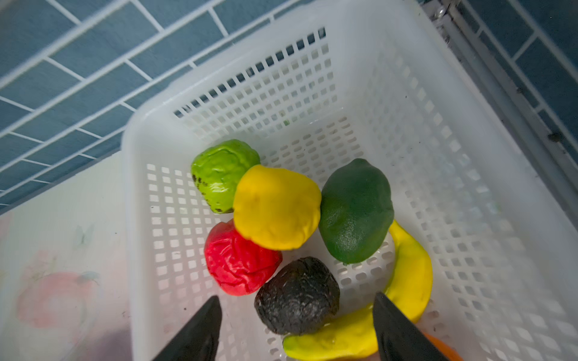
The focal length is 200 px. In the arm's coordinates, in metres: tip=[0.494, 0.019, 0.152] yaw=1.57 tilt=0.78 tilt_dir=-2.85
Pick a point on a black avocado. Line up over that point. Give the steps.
Black avocado: pixel (298, 298)
Where the gripper would land: (317, 278)
Error right in the picture ≈ -0.015 m
Error up in the picture ≈ -0.014 m
Picture right, in the arm's axes = (cos(yaw), sin(yaw)) = (cos(1.57), sin(1.57)) = (0.001, 1.000)
Picture up, in the arm's axes = (-sin(yaw), cos(yaw)) = (-1.000, 0.001)
Move = error right · picture right + error up · picture up = -0.015 · (0.001, 1.000) + (-0.014) · (-1.000, 0.001) = (0.014, -0.015) m
New position = tip + move = (0.494, 0.019) + (0.014, -0.015) = (0.508, 0.004) m
Length of the move = √(0.014² + (-0.015)²) = 0.021 m
Lined up before moving (within 0.02 m)? 0.021 ≥ 0.02, so no
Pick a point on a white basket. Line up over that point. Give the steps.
White basket: pixel (346, 83)
Where the gripper would land: (317, 278)
Error right in the picture ≈ 0.034 m
Error up in the picture ≈ 0.187 m
Picture right, in the arm's axes = (cos(yaw), sin(yaw)) = (cos(1.57), sin(1.57)) = (0.001, 1.000)
Picture up, in the arm's axes = (-sin(yaw), cos(yaw)) = (-1.000, 0.001)
Move = error right · picture right + error up · picture up = 0.034 · (0.001, 1.000) + 0.187 · (-1.000, 0.001) = (-0.187, 0.034) m
New position = tip + move = (0.494, 0.019) + (-0.187, 0.034) = (0.307, 0.053) m
Length of the move = √((-0.187)² + 0.034²) = 0.190 m
Lined up before moving (within 0.02 m)? 0.190 ≥ 0.02, so no
